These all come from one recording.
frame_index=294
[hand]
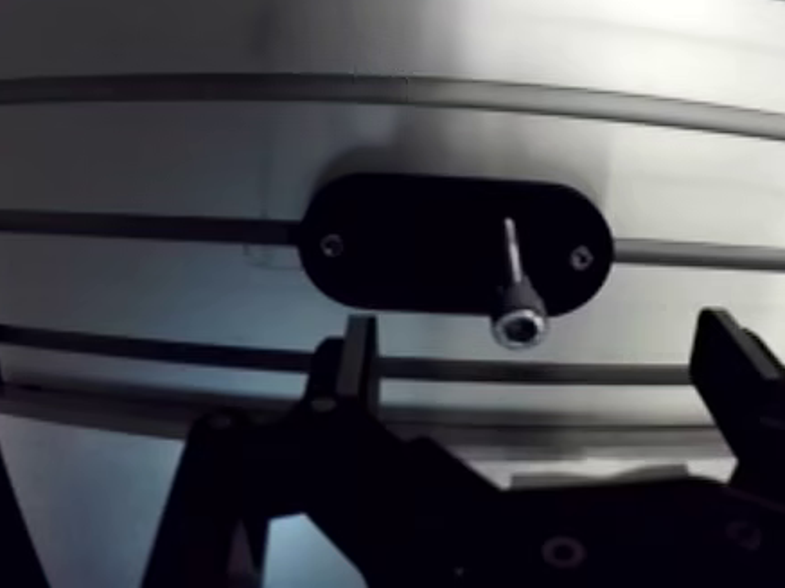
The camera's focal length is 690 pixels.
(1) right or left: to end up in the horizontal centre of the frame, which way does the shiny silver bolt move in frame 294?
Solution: left
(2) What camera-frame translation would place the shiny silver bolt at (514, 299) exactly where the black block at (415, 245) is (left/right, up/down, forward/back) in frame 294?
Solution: 1.1 inches to the left, 0.6 inches up and 1.3 inches forward
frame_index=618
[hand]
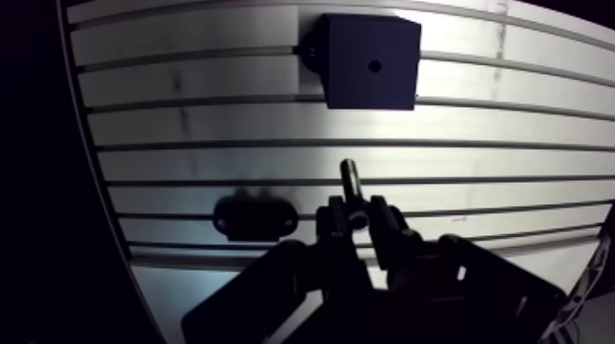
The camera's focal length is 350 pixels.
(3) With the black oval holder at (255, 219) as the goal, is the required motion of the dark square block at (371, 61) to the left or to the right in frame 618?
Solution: left
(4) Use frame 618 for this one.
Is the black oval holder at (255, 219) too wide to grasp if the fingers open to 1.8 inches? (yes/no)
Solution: yes
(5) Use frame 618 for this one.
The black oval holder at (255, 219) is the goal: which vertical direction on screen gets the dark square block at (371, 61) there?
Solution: down
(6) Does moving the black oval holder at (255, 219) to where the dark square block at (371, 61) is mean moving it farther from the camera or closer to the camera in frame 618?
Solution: closer
